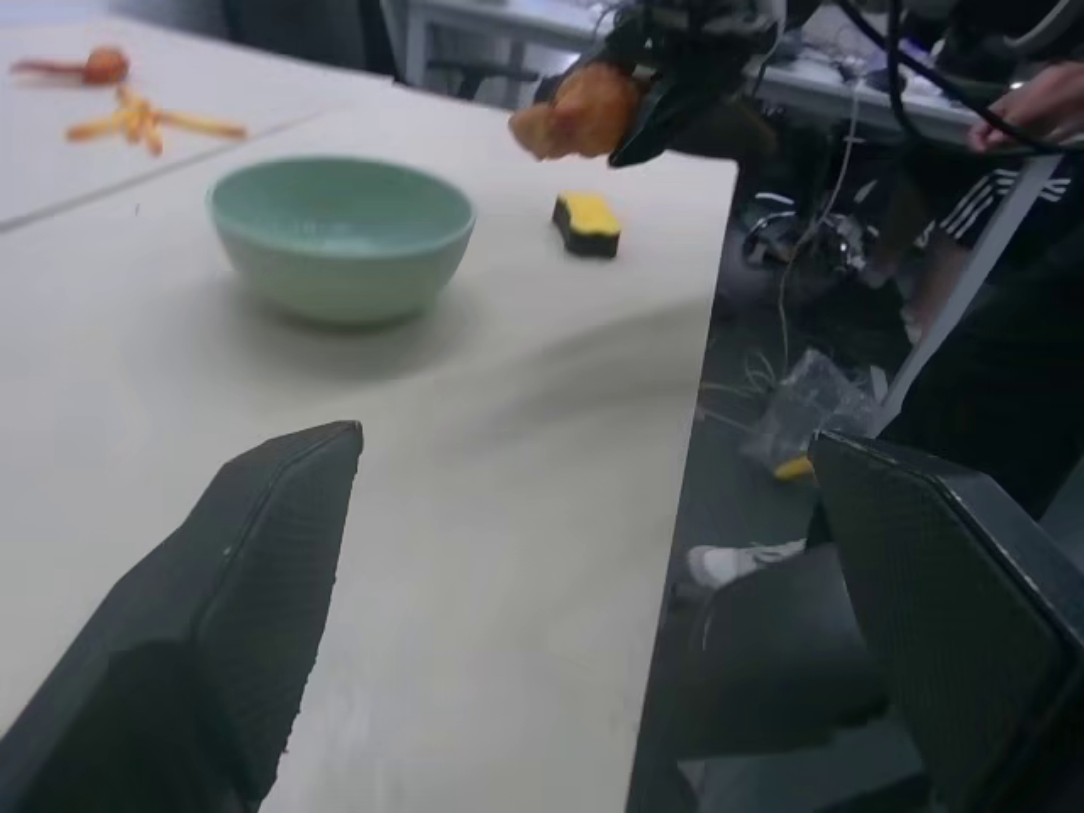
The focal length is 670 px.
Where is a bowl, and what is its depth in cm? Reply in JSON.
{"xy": [337, 232], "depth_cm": 37.1}
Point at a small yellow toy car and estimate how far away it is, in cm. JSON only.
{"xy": [586, 222], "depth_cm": 44.8}
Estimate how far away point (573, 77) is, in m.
0.298
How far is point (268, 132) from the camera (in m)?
0.560
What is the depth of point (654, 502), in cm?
27.6
